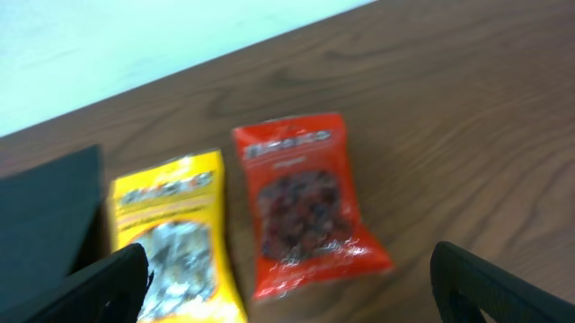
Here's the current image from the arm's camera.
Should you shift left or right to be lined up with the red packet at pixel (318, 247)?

Right

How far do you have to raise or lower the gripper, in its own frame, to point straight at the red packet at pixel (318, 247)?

8.8 cm down

